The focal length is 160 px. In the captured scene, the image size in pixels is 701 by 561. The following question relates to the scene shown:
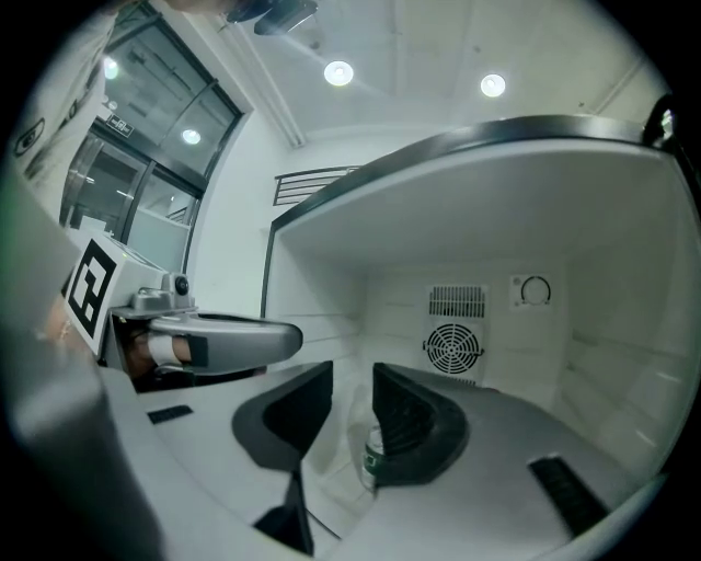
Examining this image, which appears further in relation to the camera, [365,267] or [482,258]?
[365,267]

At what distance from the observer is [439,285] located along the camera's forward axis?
26.0 cm

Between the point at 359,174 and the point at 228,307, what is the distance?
3147 mm

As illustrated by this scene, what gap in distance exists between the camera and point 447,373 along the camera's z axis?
226 millimetres

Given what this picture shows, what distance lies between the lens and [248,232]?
8.891ft

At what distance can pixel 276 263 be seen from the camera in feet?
0.663

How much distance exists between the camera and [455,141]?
0.072m

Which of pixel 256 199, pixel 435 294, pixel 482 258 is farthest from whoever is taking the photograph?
pixel 256 199

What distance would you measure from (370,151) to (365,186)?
410.2 cm

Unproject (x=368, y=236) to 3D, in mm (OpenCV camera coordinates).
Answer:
(16, -50, 178)

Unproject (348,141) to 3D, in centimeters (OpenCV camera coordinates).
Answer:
(-12.7, -330.8, 322.1)

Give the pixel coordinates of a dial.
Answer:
[533,290]

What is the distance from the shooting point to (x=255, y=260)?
2988 mm

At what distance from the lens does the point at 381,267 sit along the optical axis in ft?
1.065

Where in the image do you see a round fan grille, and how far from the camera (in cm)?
(451,348), 22.7 cm

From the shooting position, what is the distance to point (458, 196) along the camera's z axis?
0.096 meters

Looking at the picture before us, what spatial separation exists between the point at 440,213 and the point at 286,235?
0.576 ft

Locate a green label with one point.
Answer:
[372,461]

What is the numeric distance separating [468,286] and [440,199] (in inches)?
7.31

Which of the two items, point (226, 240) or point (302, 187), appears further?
point (302, 187)
